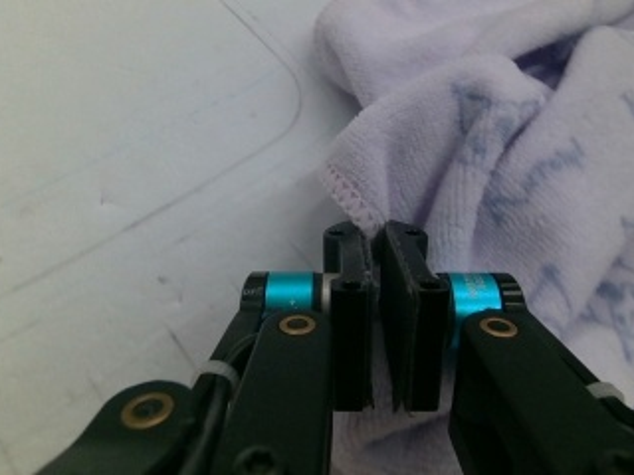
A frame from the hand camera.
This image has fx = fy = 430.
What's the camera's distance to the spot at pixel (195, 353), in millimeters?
105 millimeters
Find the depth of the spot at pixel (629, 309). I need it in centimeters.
10.8 centimeters
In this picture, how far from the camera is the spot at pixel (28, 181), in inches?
4.8 inches
